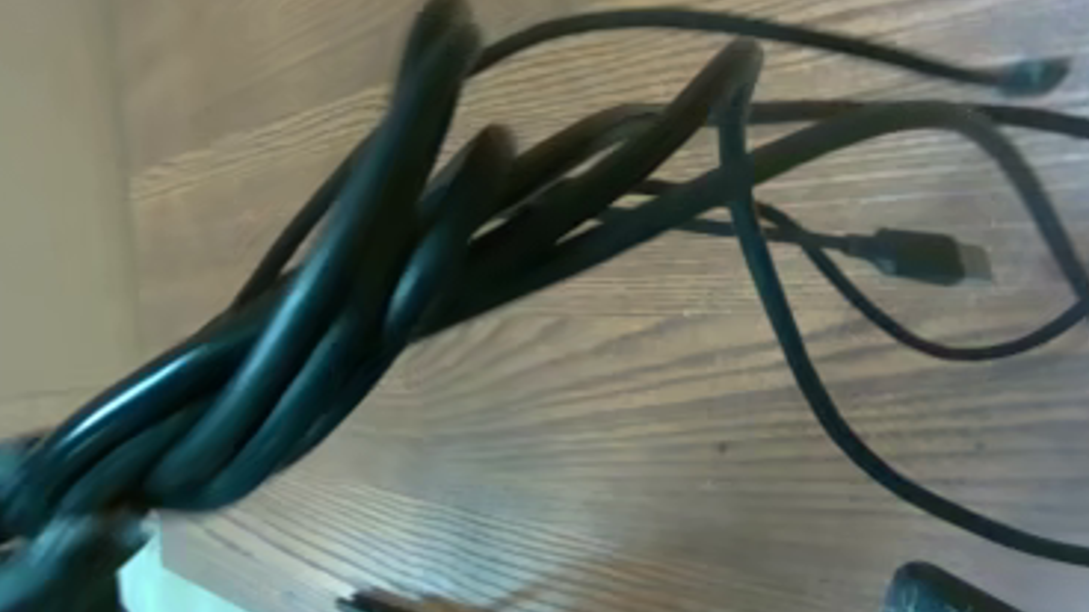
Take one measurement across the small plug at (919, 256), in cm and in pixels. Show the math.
Actual size ≈ 5.5 cm
Endpoints: (844, 243), (990, 268)
Apparent size = √((990 − 844)² + (268 − 243)²) = 148 px
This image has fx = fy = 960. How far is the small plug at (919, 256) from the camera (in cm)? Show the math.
Distance from the camera = focal length × actual size ÷ apparent size = 960 × 5.5 ÷ 148 = 35.7 cm
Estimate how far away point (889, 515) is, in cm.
38.9
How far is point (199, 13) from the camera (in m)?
0.884
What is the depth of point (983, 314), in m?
0.356
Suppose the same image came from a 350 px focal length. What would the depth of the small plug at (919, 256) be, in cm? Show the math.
Distance from the camera = focal length × actual size ÷ apparent size = 350 × 5.5 ÷ 148 = 13.0 cm
